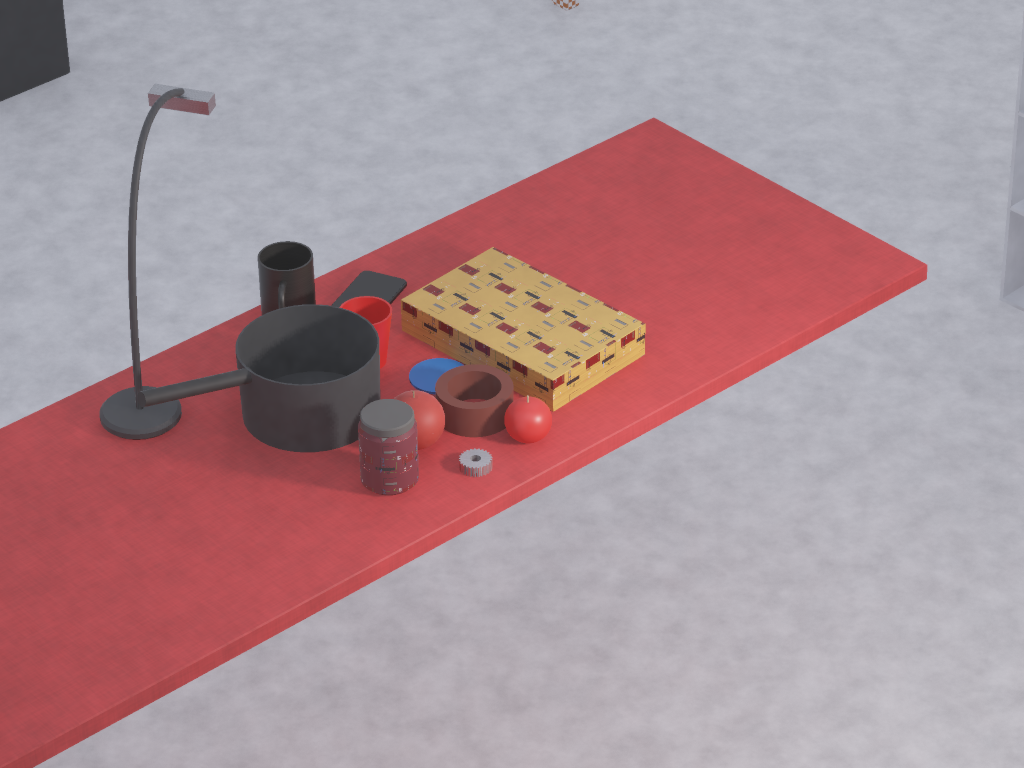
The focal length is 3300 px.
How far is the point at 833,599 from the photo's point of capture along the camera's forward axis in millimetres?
5650

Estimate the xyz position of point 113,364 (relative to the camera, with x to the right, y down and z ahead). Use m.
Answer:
(-0.757, -0.037, 6.265)

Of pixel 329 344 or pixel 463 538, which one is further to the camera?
pixel 463 538

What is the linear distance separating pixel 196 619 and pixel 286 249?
2.439 feet

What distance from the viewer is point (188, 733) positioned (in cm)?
539.0

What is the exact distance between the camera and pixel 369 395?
14.949ft

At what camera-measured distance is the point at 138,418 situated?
4594 millimetres

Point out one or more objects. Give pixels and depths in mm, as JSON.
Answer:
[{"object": "jar", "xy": [388, 447], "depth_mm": 4415}, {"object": "gear", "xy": [475, 462], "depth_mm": 4501}]

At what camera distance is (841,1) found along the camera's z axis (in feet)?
24.281

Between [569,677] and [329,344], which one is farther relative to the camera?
[569,677]

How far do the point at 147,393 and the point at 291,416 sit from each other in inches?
8.33

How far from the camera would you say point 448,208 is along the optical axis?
264.03 inches

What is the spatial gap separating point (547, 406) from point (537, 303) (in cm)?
24.7

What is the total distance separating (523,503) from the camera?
588.7 cm

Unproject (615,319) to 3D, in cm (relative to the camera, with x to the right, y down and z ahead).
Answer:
(14.8, -9.2, 471.2)

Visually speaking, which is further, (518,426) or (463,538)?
(463,538)

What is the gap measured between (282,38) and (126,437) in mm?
2849

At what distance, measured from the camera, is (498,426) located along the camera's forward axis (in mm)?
4579
